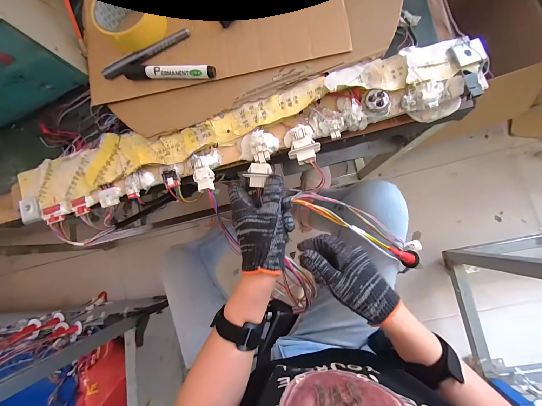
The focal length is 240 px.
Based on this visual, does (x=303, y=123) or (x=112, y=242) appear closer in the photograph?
(x=303, y=123)

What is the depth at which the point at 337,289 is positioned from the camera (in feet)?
0.99

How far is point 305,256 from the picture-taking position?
0.31 meters

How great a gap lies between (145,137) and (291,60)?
0.761 ft

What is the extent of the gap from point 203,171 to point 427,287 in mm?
1119

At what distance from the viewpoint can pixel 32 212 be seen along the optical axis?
1.226 feet

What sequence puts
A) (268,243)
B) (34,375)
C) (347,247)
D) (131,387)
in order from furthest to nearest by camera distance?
(131,387), (34,375), (347,247), (268,243)

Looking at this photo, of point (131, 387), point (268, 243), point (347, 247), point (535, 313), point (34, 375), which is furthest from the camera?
point (535, 313)

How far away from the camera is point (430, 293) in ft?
3.39

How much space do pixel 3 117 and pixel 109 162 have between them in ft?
0.67

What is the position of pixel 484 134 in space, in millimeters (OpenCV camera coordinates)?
(907, -292, 1035)

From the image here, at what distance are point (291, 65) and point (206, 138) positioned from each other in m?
0.15

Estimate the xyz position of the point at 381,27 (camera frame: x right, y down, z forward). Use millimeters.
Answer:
(147, -233, 323)

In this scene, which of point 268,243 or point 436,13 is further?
point 436,13

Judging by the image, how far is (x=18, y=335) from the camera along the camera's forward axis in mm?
607

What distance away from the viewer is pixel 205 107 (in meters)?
0.34

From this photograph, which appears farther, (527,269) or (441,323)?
(441,323)

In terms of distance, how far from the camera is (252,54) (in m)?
0.34

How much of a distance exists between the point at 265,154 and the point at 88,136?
0.28m

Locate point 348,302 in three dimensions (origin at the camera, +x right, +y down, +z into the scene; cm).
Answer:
(9.4, 12.1, 29.8)

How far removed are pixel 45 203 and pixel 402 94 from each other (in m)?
0.54

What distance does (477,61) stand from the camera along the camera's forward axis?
308 mm

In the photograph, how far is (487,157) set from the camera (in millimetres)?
1040
